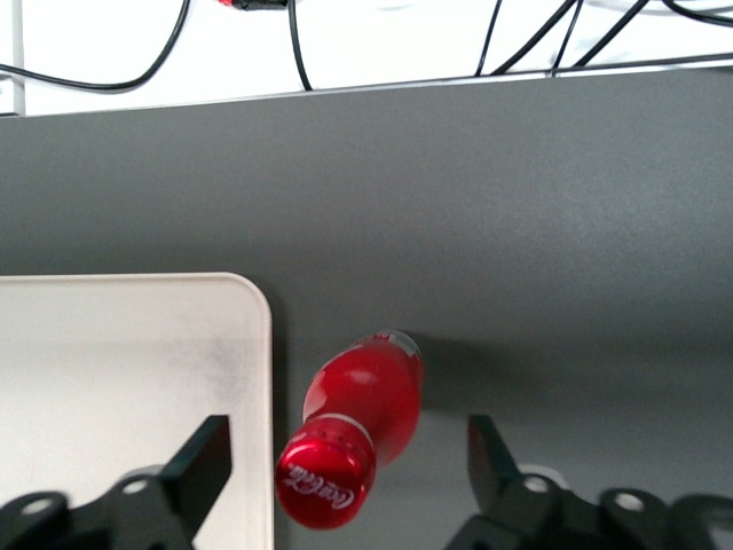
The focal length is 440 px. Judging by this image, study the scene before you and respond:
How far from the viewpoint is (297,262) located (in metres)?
0.31

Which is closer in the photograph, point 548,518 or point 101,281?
point 548,518

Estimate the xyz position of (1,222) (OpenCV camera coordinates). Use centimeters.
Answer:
(-28.8, -4.1, 34.0)

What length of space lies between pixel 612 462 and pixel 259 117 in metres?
0.34

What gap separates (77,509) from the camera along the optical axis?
101 mm

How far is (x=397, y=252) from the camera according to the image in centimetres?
30.5

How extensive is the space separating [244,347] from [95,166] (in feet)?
0.59

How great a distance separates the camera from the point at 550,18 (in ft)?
1.00

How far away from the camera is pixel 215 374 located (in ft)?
1.04

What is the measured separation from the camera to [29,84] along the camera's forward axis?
35.2 centimetres

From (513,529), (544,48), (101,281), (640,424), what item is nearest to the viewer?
(513,529)

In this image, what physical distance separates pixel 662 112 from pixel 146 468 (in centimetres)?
43.6

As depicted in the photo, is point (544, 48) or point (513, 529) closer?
point (513, 529)

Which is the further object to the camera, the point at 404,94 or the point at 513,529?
the point at 404,94

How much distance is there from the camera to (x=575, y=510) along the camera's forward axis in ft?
0.31

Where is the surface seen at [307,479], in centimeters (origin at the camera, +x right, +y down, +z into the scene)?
(-1.8, 5.7, 12.3)

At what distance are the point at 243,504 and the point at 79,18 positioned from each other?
39.5cm

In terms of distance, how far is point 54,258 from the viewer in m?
0.33

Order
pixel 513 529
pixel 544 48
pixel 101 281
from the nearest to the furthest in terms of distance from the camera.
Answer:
pixel 513 529 < pixel 544 48 < pixel 101 281

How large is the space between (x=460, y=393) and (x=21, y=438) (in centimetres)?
33.3

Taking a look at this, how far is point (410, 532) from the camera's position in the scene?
0.30 meters

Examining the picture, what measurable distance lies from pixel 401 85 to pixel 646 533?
303 millimetres

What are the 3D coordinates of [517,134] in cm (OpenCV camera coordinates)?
(9.8, -9.5, 29.7)
